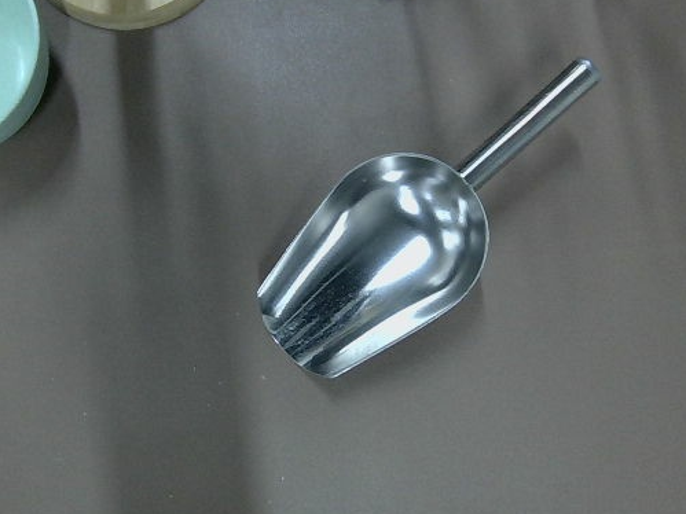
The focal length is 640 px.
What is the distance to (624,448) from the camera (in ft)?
1.278

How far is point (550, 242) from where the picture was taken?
0.405 m

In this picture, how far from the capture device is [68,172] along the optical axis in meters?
0.407

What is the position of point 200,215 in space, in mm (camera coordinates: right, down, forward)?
(-92, -27, 405)

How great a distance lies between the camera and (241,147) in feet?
1.346

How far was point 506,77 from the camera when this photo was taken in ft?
1.370

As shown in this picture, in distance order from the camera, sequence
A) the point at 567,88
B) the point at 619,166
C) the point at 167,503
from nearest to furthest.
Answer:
1. the point at 567,88
2. the point at 167,503
3. the point at 619,166

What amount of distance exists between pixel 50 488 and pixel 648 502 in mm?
365

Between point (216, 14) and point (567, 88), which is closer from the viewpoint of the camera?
point (567, 88)

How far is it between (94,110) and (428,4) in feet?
0.752

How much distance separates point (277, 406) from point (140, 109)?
21.2cm

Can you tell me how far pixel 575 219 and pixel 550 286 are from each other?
4.5cm

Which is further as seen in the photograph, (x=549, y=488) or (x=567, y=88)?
(x=549, y=488)

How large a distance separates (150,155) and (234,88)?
0.070 meters

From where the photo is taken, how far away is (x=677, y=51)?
42.1 cm

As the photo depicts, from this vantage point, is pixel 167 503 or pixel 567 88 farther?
pixel 167 503

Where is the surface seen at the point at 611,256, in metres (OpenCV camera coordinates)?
(0.166, 0.000, 0.404)

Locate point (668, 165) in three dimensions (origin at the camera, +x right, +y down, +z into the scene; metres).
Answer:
(0.204, -0.057, 0.411)

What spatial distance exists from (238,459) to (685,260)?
30.2 cm

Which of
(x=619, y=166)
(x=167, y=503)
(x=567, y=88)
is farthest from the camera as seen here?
(x=619, y=166)

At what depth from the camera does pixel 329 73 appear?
0.417 metres

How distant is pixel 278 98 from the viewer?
41.5 cm

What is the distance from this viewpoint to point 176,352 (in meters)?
0.394
